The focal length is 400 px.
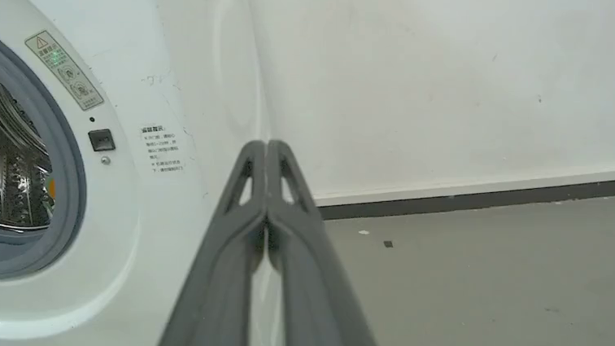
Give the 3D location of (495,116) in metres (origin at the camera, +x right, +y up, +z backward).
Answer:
(0.399, 0.125, -0.895)

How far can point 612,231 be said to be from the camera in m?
0.889

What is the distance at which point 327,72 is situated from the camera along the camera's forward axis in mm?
843

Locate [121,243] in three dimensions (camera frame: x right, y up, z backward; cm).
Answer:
(-20.7, -7.9, -43.3)

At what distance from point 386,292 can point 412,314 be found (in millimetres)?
64

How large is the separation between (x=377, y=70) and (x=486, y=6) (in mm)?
237

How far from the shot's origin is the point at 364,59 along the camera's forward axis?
0.831 metres

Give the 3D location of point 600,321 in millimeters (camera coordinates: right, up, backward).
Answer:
(472, -239, -715)

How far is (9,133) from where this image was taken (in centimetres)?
69.6

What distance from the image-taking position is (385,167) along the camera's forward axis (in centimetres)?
95.2

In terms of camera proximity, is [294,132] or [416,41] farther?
[294,132]

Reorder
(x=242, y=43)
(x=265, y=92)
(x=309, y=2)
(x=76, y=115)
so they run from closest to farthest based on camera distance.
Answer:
(x=76, y=115), (x=242, y=43), (x=309, y=2), (x=265, y=92)

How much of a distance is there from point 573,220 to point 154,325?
34.71 inches

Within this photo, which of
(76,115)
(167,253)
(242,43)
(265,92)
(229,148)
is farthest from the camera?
(265,92)

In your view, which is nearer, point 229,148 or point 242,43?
point 229,148

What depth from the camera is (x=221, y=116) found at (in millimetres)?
456

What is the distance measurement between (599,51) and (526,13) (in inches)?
6.91

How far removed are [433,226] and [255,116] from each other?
0.516 metres

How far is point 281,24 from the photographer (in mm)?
791

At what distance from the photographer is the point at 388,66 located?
33.02 inches

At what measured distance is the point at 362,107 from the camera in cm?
88.1

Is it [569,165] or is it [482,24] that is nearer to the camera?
[482,24]

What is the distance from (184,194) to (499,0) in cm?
72.6
